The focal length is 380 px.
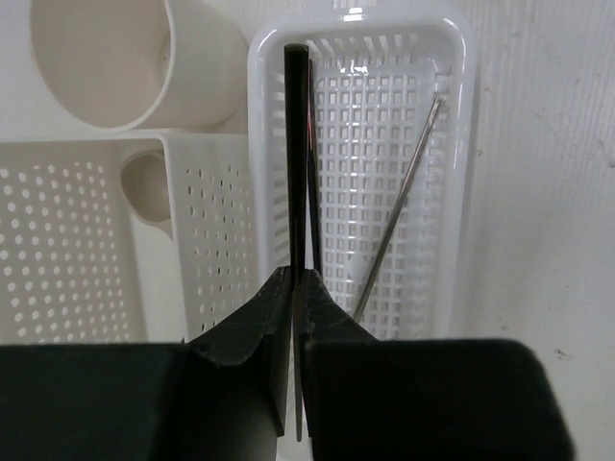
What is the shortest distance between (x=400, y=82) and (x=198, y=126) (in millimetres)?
114

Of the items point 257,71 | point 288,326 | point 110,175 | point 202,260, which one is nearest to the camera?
point 288,326

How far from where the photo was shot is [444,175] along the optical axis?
7.75 inches

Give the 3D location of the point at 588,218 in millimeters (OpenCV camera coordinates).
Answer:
(147, -9, 196)

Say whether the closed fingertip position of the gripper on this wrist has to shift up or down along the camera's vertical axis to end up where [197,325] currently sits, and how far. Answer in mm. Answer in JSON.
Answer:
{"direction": "down", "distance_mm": 23}

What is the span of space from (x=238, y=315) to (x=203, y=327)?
8.4 cm

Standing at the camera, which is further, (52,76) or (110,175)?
(110,175)

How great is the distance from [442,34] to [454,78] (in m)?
0.02

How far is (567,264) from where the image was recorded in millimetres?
205

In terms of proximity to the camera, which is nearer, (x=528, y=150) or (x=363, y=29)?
(x=363, y=29)

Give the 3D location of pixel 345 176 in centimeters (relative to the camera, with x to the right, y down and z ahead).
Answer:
(2.1, -3.5, 22.2)

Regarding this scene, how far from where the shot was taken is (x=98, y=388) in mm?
31

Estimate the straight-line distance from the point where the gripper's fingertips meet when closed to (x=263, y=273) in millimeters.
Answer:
67

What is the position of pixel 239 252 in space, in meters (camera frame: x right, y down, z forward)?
(-0.037, 0.009, 0.198)

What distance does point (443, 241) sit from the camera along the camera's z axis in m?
0.19

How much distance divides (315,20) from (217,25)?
0.180ft

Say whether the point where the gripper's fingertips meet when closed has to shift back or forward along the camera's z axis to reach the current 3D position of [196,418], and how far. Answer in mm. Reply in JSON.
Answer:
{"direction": "back", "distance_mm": 109}

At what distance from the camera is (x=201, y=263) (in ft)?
0.55

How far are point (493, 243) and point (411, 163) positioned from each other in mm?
65

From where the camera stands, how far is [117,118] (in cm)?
19.2

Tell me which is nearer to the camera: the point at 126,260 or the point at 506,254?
the point at 506,254

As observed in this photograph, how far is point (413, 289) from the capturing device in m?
0.23

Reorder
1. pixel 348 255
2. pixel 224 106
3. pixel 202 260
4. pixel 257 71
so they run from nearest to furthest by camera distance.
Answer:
1. pixel 202 260
2. pixel 257 71
3. pixel 224 106
4. pixel 348 255

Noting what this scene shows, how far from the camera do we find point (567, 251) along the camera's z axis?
20.3cm

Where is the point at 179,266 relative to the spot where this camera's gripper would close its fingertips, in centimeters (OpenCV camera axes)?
(-4.8, -0.4, 0.3)

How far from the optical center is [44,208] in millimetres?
217

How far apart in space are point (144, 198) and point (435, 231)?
7.05 inches
